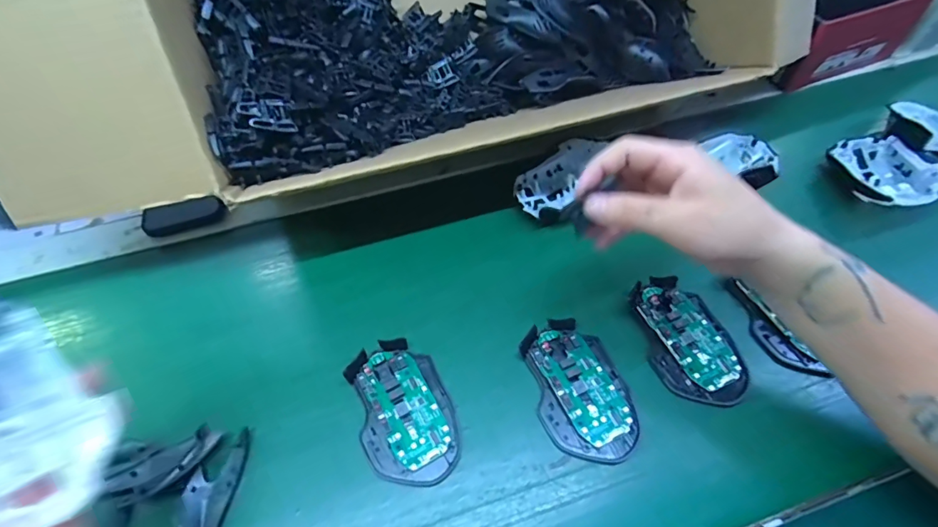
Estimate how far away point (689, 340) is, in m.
0.383
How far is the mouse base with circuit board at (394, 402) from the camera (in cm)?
36.4
